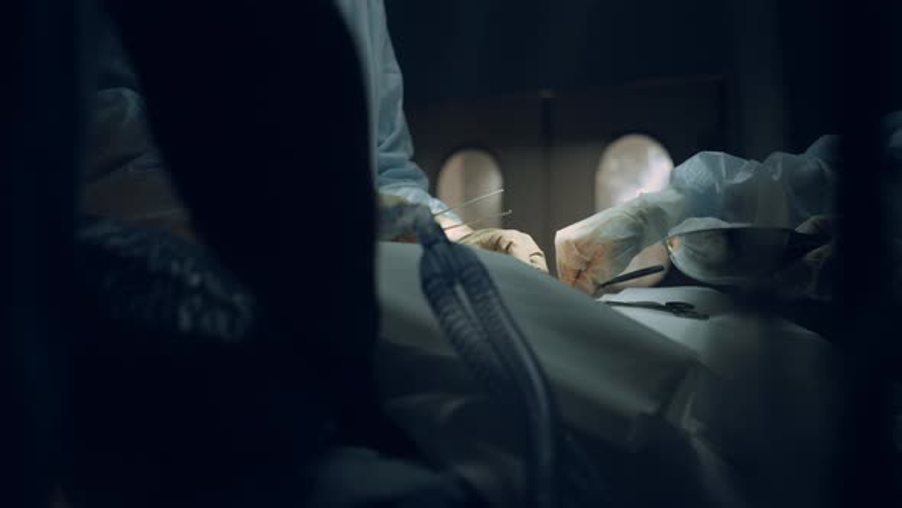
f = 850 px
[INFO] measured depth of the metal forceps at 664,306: 116.5 cm
